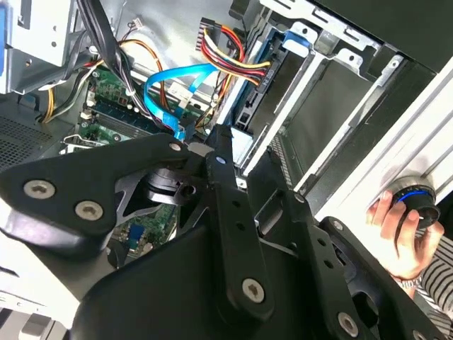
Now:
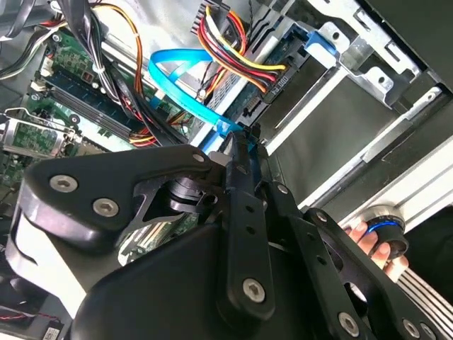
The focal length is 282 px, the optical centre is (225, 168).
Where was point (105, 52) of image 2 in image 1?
[134, 78]
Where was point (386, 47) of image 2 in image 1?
[345, 32]
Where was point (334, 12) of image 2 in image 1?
[296, 14]
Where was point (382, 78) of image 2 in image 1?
[352, 56]
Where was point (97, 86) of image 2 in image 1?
[131, 107]
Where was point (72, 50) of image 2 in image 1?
[108, 82]
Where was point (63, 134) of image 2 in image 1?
hidden
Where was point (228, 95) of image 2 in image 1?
[231, 94]
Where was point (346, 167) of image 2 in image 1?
[338, 135]
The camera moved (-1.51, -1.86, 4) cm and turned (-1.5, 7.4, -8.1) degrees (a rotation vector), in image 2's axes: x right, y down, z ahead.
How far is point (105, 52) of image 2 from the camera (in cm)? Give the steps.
Match in image 1: (134, 78)
Lens distortion: small
Corrected for the turn = (134, 78) rotated by (1.5, -7.4, 8.1) degrees = (106, 50)
Disparity in y = 50 - 52 = -2 px, too small to triangulate
Depth: about 28.2 cm
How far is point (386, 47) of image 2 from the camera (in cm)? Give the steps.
Match in image 1: (345, 32)
Lens distortion: small
Corrected for the turn = (345, 32) rotated by (1.5, -7.4, 8.1) degrees = (323, 45)
Disparity in x = 323 - 386 = -63 px
Pixels from centre = 323 - 225 = 98 px
Depth = (focal length * move right - pixels from centre * move ahead) / disparity = (282 * (-1.51) - 98 * 4) / (-63) = (-425.82 - 392) / (-63) = -817.82 / (-63) = 13.0 cm
